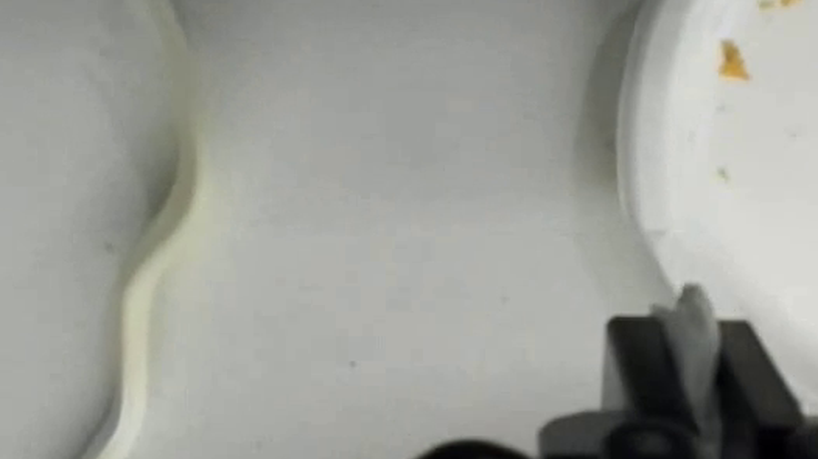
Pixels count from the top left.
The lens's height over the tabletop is 23 cm.
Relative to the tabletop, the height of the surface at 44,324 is 0 cm.
